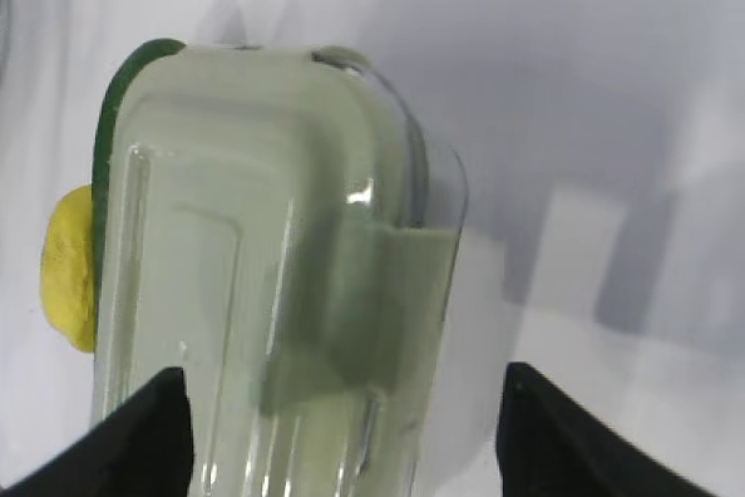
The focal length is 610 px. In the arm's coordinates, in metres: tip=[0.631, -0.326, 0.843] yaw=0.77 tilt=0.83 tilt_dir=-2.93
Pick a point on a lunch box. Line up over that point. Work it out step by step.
Lunch box: pixel (275, 315)
Spot straight below the gripper: (380, 396)
Gap right in the picture ≈ -0.016 m
Gap up in the picture ≈ 0.018 m
Picture right, in the arm's axes = (cos(yaw), sin(yaw)) = (cos(0.77), sin(0.77)) = (0.718, 0.696)
Picture up, in the arm's axes = (-sin(yaw), cos(yaw)) = (-0.696, 0.718)
Move = gap right · picture right + gap up · picture up = -0.016 · (0.718, 0.696) + 0.018 · (-0.696, 0.718) = (-0.024, 0.002) m
Goal = tip + move = (0.631, -0.326) + (-0.024, 0.002) = (0.607, -0.324) m
Length of the move = √((-0.024)² + 0.002²) = 0.024 m
Lined up already (within 0.02 m)? 0.024 ≥ 0.02, so no
